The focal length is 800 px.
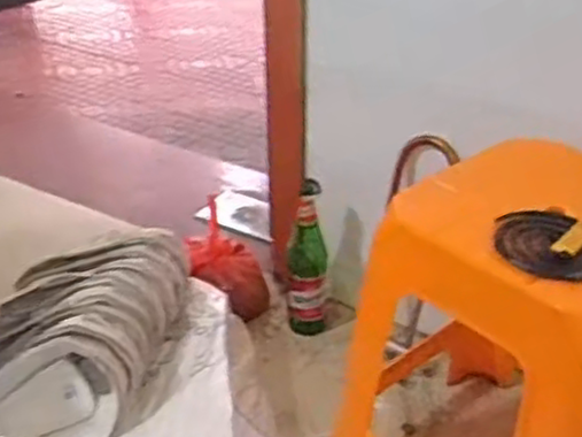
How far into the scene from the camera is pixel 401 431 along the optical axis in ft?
4.155

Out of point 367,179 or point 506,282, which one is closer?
point 506,282

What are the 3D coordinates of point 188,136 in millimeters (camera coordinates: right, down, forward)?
(-283, -227, 2244)

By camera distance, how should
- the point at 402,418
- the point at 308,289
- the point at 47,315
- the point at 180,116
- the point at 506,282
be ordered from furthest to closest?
the point at 180,116 → the point at 308,289 → the point at 402,418 → the point at 47,315 → the point at 506,282

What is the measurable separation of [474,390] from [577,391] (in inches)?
22.47

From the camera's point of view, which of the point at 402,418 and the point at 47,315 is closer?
the point at 47,315

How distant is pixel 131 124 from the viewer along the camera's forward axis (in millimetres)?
2375

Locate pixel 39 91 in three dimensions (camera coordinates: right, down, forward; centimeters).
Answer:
(-80.1, -40.3, 259.2)

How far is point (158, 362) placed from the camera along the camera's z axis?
4.023 feet

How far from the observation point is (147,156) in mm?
2198

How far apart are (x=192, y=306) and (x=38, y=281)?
0.250 meters

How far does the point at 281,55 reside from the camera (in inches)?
53.60

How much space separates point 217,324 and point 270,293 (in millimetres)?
272

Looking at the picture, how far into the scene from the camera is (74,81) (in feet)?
8.721

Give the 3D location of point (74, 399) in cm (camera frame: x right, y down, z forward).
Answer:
(-30.9, 25.8, 113.3)

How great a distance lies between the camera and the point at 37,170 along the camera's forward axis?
89.48 inches

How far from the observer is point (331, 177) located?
1.415m

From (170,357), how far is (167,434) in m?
0.154

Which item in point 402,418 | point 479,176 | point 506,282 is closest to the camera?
point 506,282

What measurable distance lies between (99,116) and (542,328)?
191.8 centimetres

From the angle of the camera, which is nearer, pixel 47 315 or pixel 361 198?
pixel 47 315

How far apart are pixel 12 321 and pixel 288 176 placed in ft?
1.791

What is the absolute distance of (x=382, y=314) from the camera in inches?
35.71
